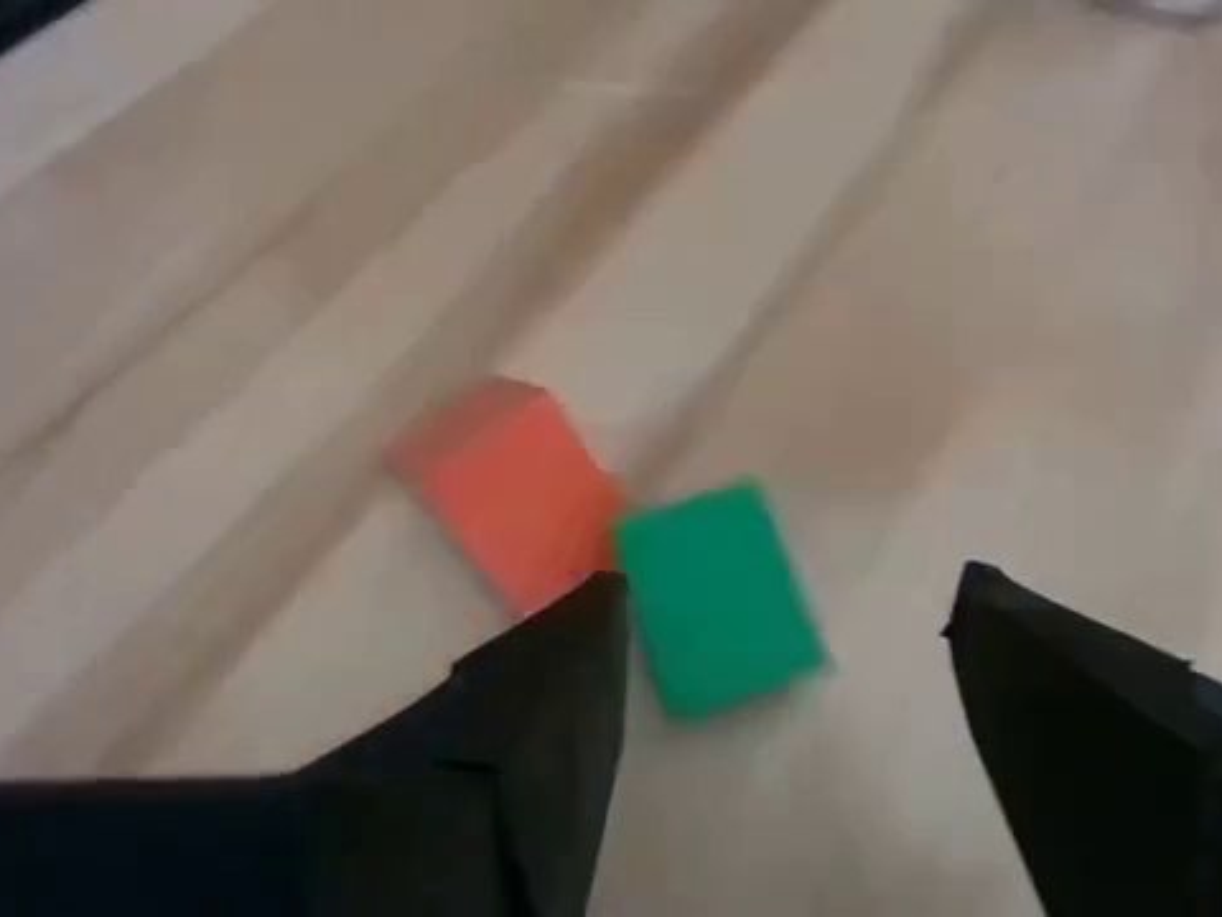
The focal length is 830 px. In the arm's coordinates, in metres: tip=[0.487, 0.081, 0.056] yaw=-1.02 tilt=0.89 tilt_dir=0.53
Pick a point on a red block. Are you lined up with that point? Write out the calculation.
Red block: pixel (507, 485)
Going straight down, the gripper lands at: (769, 682)
Offset right in the picture ≈ -0.048 m
Offset up in the picture ≈ 0.035 m
Picture right, in the arm's axes = (cos(yaw), sin(yaw)) = (cos(-1.02), sin(-1.02)) = (0.523, -0.852)
Picture up, in the arm's axes = (-sin(yaw), cos(yaw)) = (0.852, 0.523)
Move = offset right · picture right + offset up · picture up = -0.048 · (0.523, -0.852) + 0.035 · (0.852, 0.523) = (0.005, 0.059) m
New position = tip + move = (0.487, 0.081) + (0.005, 0.059) = (0.492, 0.140) m
Distance to move = √(0.005² + 0.059²) = 0.059 m
Lined up (within 0.02 m)? 0.059 ≥ 0.02, so no
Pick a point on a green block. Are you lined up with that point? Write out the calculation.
Green block: pixel (714, 604)
Going straight down, the gripper lands at: (769, 682)
Offset right in the picture ≈ -0.009 m
Offset up in the picture ≈ 0.014 m
Picture right, in the arm's axes = (cos(yaw), sin(yaw)) = (cos(-1.02), sin(-1.02)) = (0.523, -0.852)
Picture up, in the arm's axes = (-sin(yaw), cos(yaw)) = (0.852, 0.523)
Move = offset right · picture right + offset up · picture up = -0.009 · (0.523, -0.852) + 0.014 · (0.852, 0.523) = (0.007, 0.015) m
New position = tip + move = (0.487, 0.081) + (0.007, 0.015) = (0.494, 0.096) m
Distance to move = √(0.007² + 0.015²) = 0.017 m
Lined up (within 0.02 m)? 0.017 < 0.02, so yes
